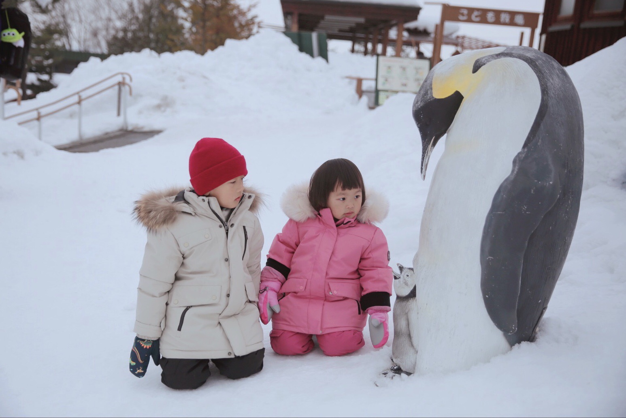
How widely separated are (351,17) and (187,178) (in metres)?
11.4

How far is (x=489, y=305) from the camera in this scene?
1.61m

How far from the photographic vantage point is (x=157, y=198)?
6.51ft

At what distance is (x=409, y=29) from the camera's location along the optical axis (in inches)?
753

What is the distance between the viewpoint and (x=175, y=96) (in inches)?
395

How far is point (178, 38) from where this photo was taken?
19.5 meters

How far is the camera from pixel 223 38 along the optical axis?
1889cm

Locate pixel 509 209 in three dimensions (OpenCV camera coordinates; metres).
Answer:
(0.62, 0.00, 1.53)

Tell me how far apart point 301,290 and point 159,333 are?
2.01 ft

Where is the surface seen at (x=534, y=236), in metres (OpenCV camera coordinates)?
(0.73, 0.09, 1.59)

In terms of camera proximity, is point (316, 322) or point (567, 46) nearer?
point (316, 322)

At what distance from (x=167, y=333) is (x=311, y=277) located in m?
0.64

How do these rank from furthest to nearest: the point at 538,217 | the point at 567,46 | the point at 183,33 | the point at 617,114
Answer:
the point at 183,33 > the point at 567,46 > the point at 617,114 > the point at 538,217

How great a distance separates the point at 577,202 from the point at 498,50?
24.1 inches

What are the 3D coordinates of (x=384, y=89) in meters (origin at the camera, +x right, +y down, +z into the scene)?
(1.60, -2.70, 10.96)

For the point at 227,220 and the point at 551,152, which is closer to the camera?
the point at 551,152

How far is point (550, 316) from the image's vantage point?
200cm

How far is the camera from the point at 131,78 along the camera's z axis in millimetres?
10039

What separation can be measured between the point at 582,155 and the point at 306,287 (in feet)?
3.88

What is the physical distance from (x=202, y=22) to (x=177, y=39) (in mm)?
1811

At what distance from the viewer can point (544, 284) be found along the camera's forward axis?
1.69 metres

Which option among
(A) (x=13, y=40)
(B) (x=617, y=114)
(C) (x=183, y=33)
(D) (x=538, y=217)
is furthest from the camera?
(C) (x=183, y=33)

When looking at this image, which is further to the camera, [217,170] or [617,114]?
[617,114]
